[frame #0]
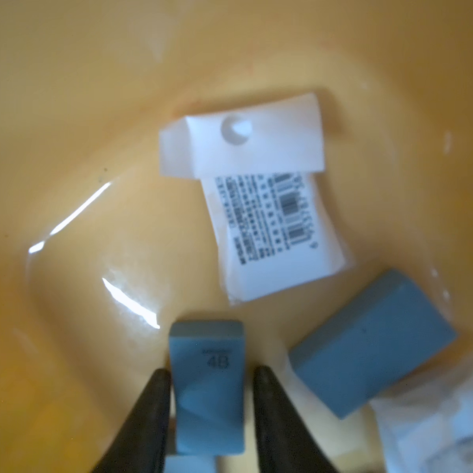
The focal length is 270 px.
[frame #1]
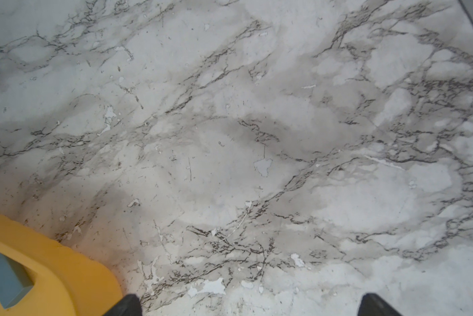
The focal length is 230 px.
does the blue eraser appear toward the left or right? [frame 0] right
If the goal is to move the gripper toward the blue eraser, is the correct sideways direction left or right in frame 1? left
